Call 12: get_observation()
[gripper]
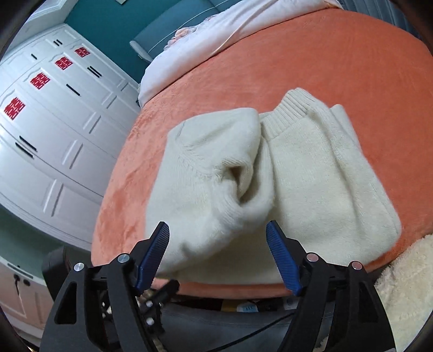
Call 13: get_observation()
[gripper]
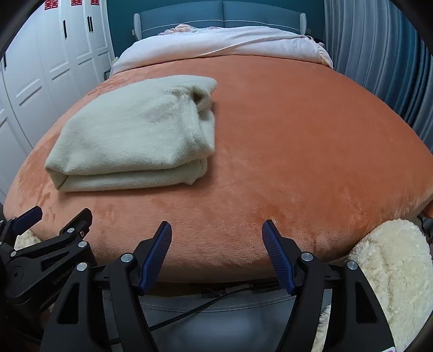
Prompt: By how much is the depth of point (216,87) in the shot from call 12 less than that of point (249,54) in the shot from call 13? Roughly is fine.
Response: 40 centimetres

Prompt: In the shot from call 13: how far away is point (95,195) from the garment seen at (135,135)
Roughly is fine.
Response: 10 centimetres

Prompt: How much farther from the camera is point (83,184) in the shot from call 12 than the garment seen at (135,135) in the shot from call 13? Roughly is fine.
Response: 82 centimetres

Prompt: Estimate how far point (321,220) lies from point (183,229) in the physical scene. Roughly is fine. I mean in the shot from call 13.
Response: 14 centimetres

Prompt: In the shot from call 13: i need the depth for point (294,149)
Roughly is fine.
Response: 22 centimetres

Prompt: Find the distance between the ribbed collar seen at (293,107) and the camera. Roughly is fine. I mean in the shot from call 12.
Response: 18 centimetres

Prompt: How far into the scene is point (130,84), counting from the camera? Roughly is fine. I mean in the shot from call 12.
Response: 169 centimetres

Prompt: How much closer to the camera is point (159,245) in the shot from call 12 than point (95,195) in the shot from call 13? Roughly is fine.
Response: 8 centimetres

